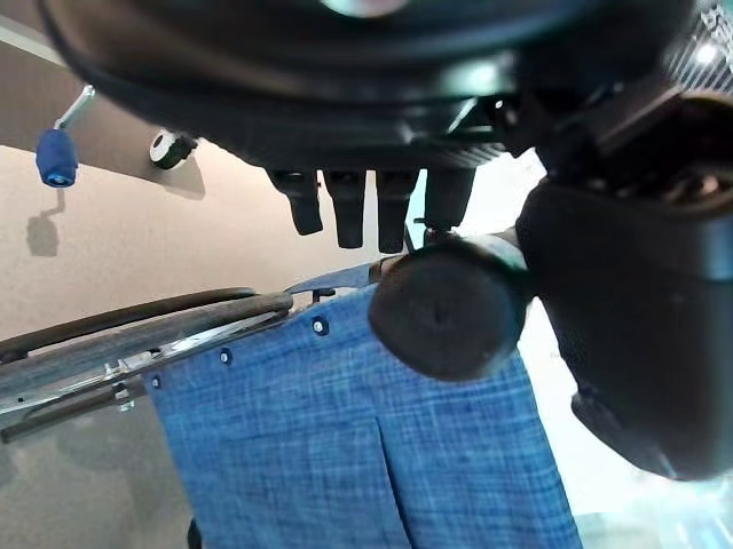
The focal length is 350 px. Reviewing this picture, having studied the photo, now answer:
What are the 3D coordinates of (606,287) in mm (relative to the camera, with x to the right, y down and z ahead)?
(34, 0, 53)

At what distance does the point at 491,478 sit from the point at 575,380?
0.12m

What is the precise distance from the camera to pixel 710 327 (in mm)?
44

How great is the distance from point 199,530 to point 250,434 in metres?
0.12

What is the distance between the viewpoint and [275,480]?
23.2cm

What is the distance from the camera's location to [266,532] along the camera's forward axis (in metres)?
0.24

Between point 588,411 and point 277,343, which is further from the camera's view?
point 277,343

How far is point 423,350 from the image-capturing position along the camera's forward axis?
8.2 centimetres

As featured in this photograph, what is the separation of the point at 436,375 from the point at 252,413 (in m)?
0.20

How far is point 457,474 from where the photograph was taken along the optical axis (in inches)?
6.65

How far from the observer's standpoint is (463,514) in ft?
0.56

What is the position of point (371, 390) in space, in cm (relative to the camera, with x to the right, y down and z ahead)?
(-0.7, 5.8, 19.3)

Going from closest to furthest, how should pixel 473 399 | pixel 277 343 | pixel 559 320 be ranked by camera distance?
1. pixel 559 320
2. pixel 473 399
3. pixel 277 343

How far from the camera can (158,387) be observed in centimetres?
29.9

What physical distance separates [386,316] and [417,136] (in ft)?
0.14

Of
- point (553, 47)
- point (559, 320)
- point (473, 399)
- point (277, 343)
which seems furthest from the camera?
point (277, 343)

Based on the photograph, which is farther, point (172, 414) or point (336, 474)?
point (172, 414)

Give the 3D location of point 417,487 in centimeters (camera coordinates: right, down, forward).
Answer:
(1.8, 10.5, 18.1)

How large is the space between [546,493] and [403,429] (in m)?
0.07

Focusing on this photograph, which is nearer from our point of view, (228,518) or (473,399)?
(473,399)

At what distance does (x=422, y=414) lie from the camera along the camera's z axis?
0.582 feet

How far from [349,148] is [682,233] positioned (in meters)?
0.05

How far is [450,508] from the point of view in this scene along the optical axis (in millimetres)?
172
